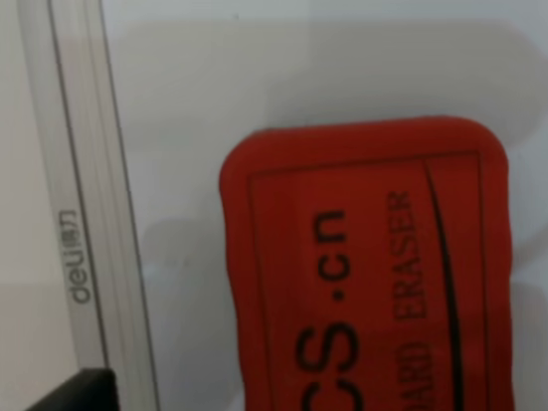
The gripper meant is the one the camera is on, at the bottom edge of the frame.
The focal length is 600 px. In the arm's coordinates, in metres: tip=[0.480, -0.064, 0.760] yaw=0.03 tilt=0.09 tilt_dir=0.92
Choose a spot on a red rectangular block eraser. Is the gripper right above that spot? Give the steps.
Red rectangular block eraser: pixel (368, 300)
Where the gripper would land: (338, 388)
Error right in the picture ≈ 0.007 m
Error up in the picture ≈ 0.019 m
Picture right, in the arm's axes = (cos(yaw), sin(yaw)) = (cos(0.03), sin(0.03)) = (1.000, 0.030)
Picture up, in the arm's axes = (-sin(yaw), cos(yaw)) = (-0.030, 1.000)
Move = error right * picture right + error up * picture up = 0.007 * (1.000, 0.030) + 0.019 * (-0.030, 1.000) = (0.006, 0.019) m
Target = tip + move = (0.480, -0.064) + (0.006, 0.019) = (0.486, -0.045) m
Length of the move = sqrt(0.006^2 + 0.019^2) = 0.01992 m
Lined up (within 0.02 m)? 0.01992 < 0.02, so yes
